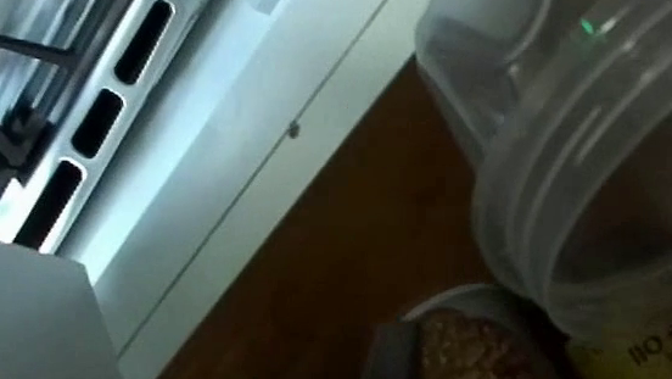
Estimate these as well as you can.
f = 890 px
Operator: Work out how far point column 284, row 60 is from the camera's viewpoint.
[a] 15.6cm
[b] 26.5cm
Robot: b
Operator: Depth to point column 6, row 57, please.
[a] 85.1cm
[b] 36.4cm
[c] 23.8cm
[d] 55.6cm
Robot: a
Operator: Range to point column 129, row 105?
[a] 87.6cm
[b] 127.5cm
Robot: a
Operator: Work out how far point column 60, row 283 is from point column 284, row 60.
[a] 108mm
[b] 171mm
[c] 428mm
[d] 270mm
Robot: a
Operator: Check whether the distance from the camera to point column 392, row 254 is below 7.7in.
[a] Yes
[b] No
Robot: b
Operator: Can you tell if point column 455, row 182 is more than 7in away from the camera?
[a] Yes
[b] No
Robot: a
